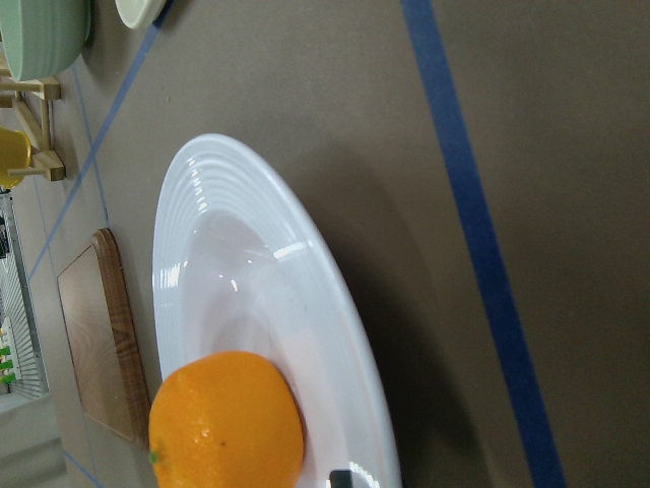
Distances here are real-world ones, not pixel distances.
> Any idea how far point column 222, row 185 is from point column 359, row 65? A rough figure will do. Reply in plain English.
Straight-line distance, point column 222, row 185 to point column 359, row 65: 67 millimeters.
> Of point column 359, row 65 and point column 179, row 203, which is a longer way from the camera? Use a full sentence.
Between point column 359, row 65 and point column 179, row 203, the more distant from the lens is point column 179, row 203.
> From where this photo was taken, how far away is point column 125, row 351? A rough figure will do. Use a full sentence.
The z-distance from the camera to point column 125, row 351 is 438 millimeters.
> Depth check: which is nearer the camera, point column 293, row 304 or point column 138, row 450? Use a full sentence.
Checking point column 293, row 304 against point column 138, row 450, the one with less depth is point column 293, row 304.
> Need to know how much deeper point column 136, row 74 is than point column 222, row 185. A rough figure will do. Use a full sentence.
Relative to point column 222, row 185, point column 136, row 74 is further back by 156 millimeters.
